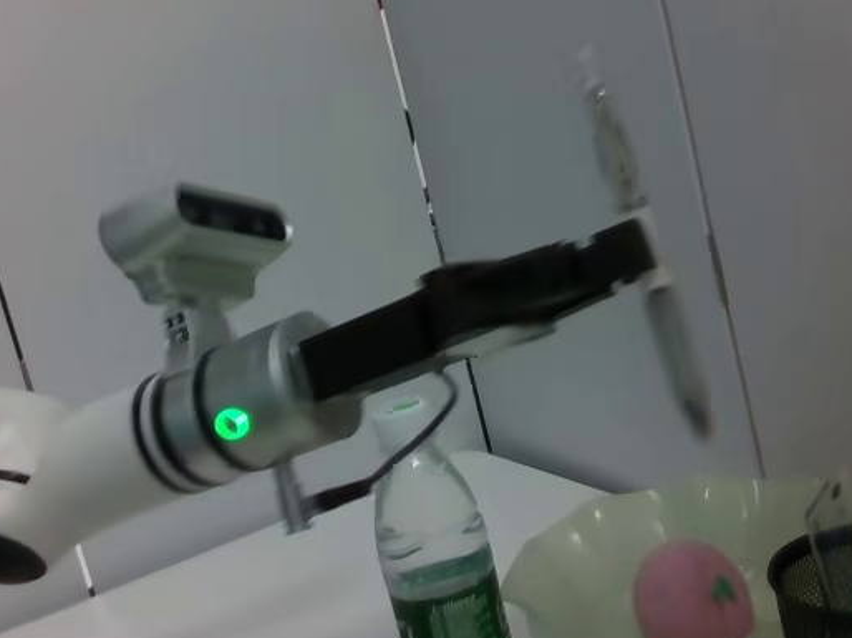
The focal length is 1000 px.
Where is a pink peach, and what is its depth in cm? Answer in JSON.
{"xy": [687, 602], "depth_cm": 54.0}
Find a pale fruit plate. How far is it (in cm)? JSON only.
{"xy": [580, 557], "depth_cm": 61.4}
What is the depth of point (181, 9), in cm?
89.1
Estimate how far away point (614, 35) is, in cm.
66.6
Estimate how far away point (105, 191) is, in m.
0.868
